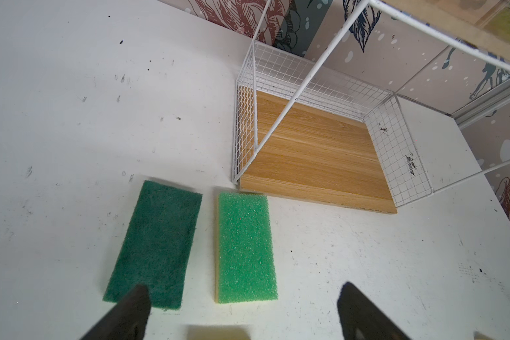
Is pulling the light green sponge at (243, 247) to the right in the photo a way to move it away from the dark green sponge at (156, 240)?
Answer: Yes
Rotating the image by a half turn, which half holds the dark green sponge at (156, 240), left or right?
Answer: Right
